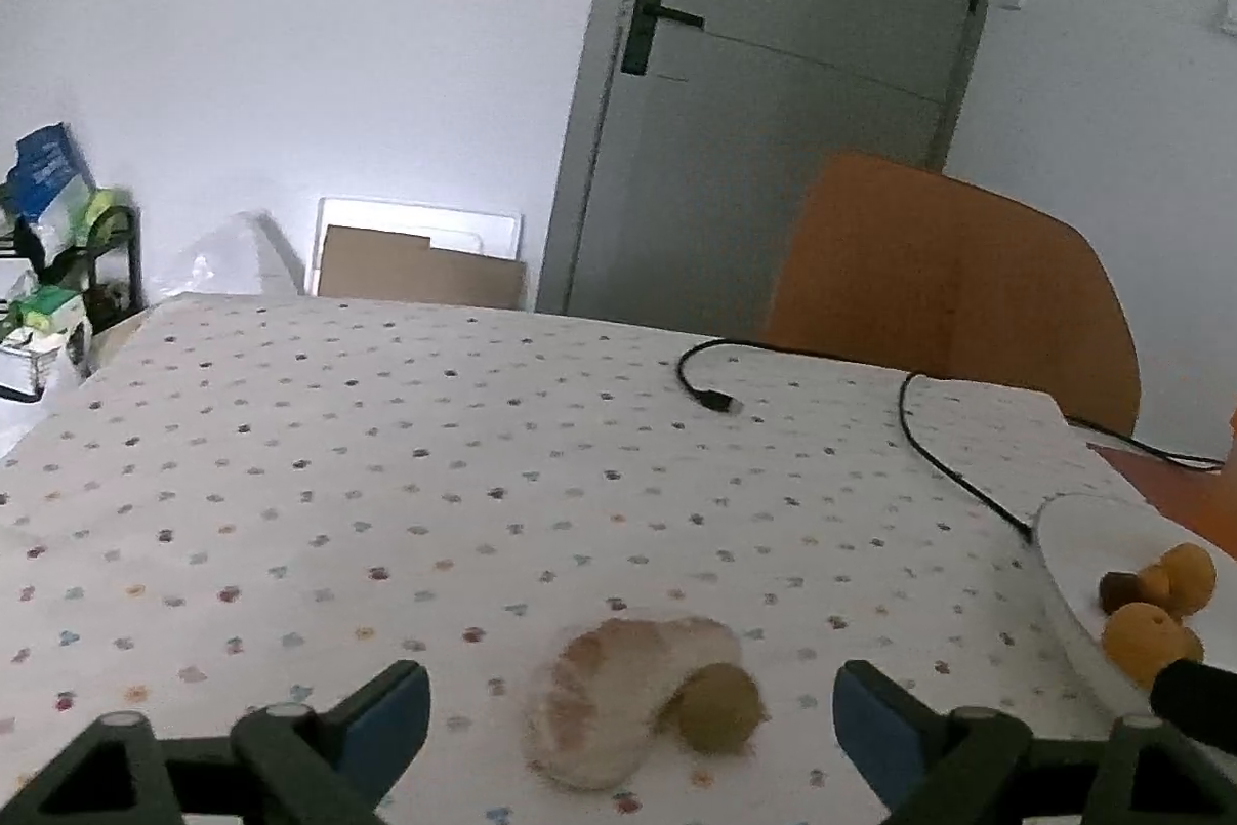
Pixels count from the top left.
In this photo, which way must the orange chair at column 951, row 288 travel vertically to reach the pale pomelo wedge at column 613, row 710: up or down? down
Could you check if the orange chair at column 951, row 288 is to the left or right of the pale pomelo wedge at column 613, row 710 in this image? right
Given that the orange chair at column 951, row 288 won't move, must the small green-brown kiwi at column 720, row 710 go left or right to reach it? right
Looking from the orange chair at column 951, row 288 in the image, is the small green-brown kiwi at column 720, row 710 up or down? down
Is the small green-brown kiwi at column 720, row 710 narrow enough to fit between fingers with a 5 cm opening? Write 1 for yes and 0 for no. 1
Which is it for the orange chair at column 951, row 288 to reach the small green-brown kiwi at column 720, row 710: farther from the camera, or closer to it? closer
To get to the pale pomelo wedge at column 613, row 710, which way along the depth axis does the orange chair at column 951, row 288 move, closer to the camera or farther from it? closer
